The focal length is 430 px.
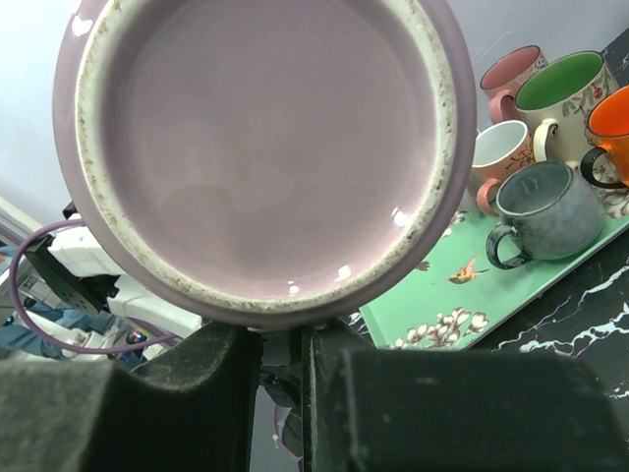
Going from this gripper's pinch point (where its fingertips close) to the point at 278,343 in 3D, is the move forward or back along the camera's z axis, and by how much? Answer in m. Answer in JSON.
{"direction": "back", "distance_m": 0.020}

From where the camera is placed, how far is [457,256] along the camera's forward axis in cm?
60.3

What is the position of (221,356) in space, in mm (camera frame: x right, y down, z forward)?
(-18, 23, 81)

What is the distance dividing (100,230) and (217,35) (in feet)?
0.162

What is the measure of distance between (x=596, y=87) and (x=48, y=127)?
0.757 m

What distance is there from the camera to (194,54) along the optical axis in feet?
0.297

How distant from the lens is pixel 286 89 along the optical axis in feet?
0.309

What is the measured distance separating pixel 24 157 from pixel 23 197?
7.0 cm

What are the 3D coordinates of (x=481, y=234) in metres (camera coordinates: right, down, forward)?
(0.231, -0.002, 0.597)

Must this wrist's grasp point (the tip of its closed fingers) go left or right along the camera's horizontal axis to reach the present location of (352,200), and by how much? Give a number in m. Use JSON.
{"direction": "right", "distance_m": 0.021}

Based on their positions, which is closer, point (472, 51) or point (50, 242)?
point (50, 242)

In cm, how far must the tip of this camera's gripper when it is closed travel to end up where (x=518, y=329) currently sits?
40.4

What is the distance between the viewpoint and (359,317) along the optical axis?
674 mm

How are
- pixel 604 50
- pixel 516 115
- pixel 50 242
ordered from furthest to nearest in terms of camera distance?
pixel 604 50 → pixel 516 115 → pixel 50 242

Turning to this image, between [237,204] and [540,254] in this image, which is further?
[540,254]

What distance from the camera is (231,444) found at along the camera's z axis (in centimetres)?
8.8

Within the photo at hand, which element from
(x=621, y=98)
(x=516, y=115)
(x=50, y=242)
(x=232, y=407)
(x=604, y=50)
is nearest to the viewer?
(x=232, y=407)

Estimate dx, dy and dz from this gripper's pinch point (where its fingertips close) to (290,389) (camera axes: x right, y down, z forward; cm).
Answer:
(-1.7, 16.3, 35.3)

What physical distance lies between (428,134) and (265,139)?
0.122ft

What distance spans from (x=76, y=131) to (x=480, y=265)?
1.792 feet

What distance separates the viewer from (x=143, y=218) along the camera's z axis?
0.314 feet

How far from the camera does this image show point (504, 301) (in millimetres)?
497

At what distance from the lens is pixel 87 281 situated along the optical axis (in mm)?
468

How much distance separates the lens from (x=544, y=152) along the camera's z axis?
0.495m

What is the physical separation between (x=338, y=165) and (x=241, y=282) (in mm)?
36

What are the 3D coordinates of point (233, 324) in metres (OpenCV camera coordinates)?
(-0.019, 0.021, 0.099)

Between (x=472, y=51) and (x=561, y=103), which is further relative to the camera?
(x=472, y=51)
